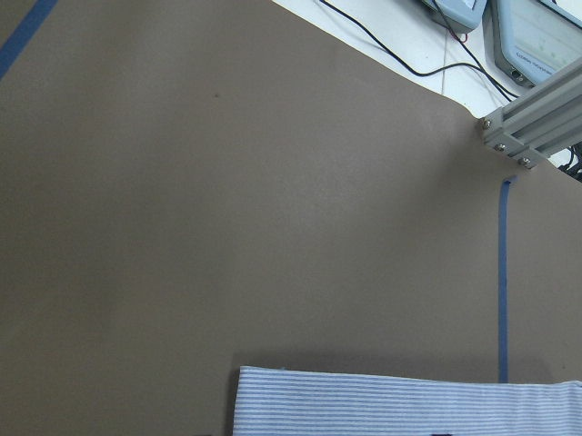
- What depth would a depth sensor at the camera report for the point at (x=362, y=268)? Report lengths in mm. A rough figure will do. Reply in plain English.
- Roughly 304 mm.
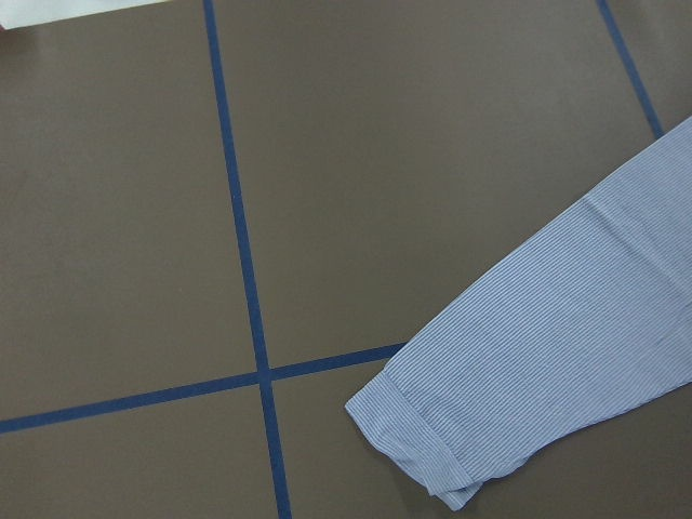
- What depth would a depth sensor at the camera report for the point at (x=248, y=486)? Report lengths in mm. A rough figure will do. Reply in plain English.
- Roughly 374 mm.
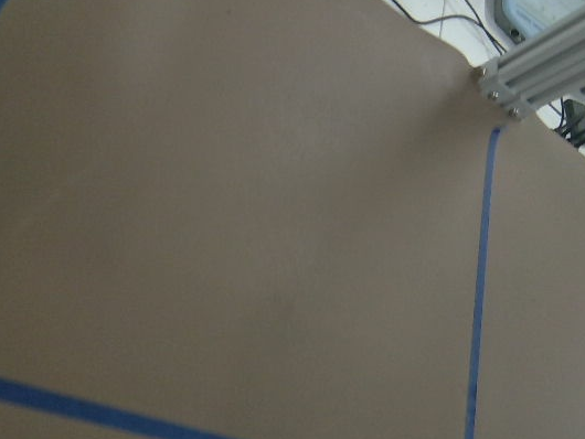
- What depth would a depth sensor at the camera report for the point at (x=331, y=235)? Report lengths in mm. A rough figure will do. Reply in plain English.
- Roughly 361 mm.
